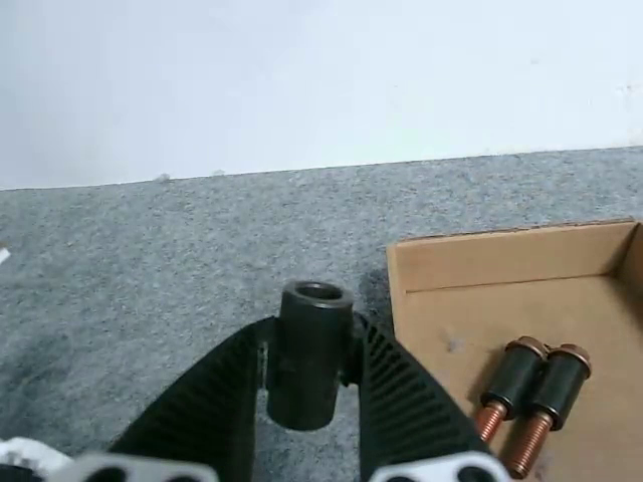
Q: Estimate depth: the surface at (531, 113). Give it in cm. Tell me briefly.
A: That's 41.3 cm.
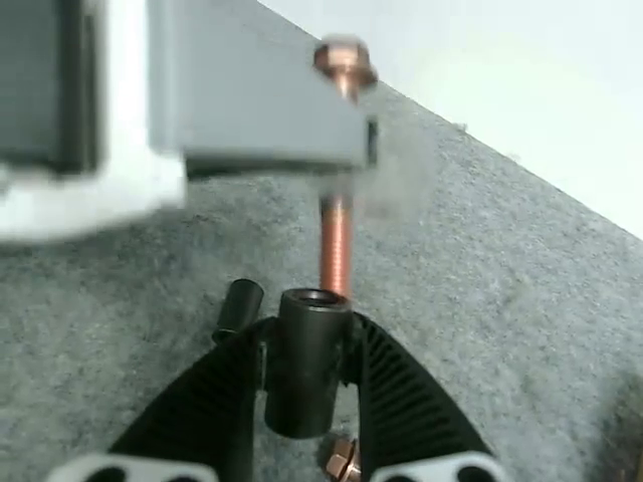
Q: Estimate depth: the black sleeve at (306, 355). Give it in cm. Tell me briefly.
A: That's 11.1 cm.
